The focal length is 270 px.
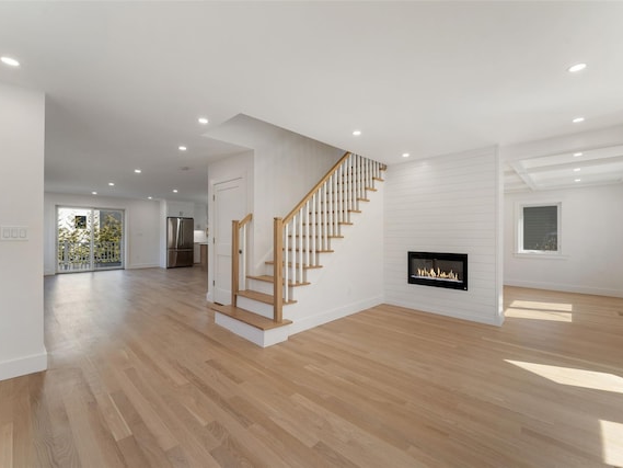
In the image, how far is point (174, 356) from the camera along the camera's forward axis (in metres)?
2.95

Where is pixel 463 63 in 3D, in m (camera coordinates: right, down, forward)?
(1.18, -1.32, 2.08)

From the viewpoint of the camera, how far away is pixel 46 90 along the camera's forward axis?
2680 millimetres

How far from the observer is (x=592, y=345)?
3220 mm

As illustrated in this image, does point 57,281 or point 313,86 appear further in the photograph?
point 57,281

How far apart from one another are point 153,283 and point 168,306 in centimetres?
285

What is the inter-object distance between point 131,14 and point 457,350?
4103mm

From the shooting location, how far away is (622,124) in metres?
3.15

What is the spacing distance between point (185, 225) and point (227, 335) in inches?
330

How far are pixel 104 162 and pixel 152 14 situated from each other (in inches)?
185

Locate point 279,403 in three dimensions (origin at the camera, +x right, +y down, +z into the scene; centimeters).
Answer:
(-24, 132, 213)

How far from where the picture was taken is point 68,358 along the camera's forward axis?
2901 millimetres

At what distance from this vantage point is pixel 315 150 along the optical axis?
5320 millimetres

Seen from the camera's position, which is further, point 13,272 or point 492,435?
point 13,272

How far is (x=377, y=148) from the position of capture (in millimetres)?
4288

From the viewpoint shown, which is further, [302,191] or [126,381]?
[302,191]

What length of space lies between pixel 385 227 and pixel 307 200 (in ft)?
6.76

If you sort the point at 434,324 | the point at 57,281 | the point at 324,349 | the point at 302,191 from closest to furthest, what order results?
1. the point at 324,349
2. the point at 434,324
3. the point at 302,191
4. the point at 57,281

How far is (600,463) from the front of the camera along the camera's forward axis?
5.08 feet

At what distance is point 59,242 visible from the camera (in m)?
9.06

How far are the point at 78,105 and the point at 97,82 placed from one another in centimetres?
73

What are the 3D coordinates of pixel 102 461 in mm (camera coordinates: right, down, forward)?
(-1194, 1305, 1594)

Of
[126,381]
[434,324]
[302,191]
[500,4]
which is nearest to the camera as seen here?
[500,4]
